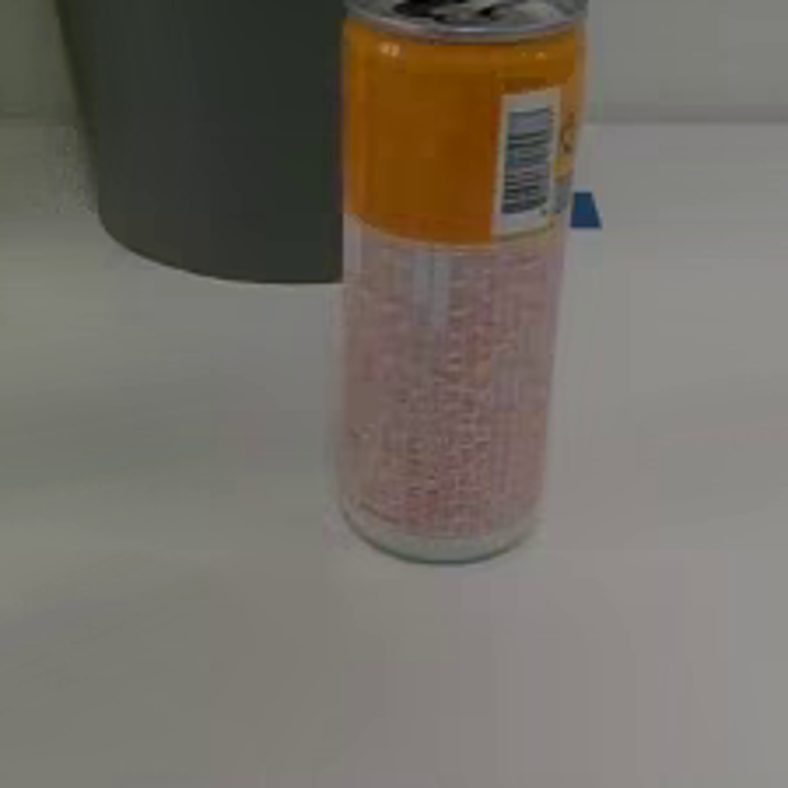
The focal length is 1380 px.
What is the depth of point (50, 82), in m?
0.602
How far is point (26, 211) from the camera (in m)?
0.532
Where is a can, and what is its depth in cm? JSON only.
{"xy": [457, 117], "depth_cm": 27.8}
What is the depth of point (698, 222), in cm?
53.2
